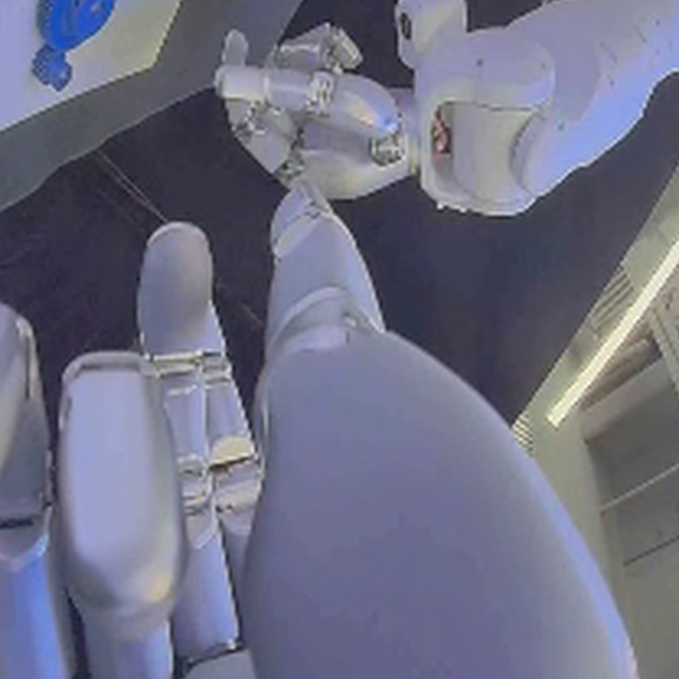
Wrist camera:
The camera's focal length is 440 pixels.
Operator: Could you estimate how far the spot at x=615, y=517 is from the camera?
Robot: 252.3 centimeters
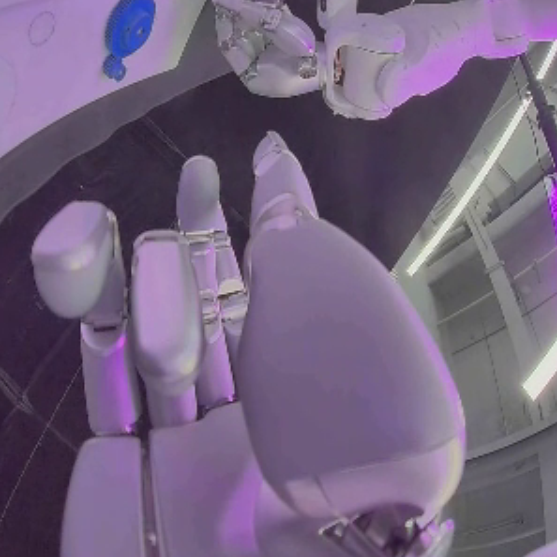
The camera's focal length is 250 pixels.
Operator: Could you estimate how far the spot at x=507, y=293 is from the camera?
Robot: 172.1 centimeters
